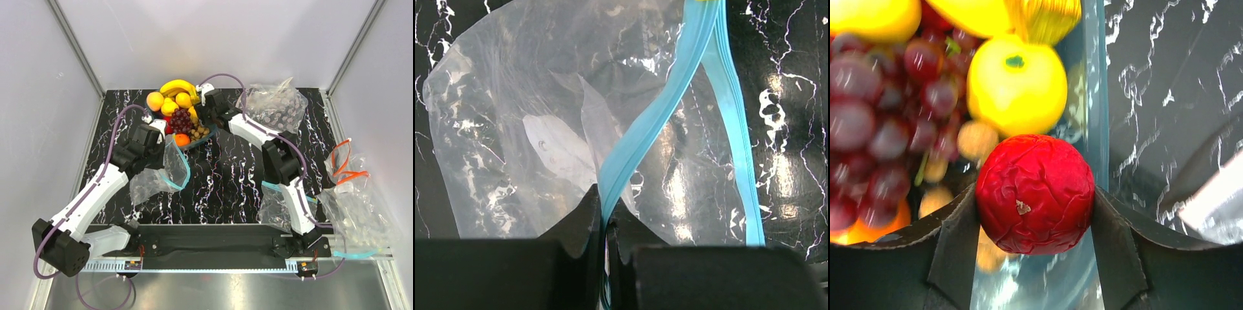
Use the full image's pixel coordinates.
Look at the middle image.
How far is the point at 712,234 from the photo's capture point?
1.081 ft

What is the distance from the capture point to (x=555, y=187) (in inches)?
12.11

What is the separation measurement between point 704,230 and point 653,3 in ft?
0.78

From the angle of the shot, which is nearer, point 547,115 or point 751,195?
point 547,115

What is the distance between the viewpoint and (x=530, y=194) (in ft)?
1.01

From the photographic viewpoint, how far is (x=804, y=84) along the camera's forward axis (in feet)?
1.00

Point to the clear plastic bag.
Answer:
[508,120]

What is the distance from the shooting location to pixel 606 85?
0.961 ft

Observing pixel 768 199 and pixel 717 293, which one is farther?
pixel 768 199

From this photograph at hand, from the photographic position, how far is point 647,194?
1.042 feet

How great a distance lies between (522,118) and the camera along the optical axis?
0.29 meters

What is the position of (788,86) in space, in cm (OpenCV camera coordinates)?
(16.8, -6.9, 30.5)

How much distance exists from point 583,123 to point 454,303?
273 millimetres

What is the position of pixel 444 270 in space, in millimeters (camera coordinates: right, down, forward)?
(-19, 12, 31)

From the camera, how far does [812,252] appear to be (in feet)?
0.12

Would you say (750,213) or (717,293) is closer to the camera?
(717,293)

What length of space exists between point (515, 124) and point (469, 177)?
0.249 feet

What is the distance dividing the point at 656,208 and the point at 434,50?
27.4 cm
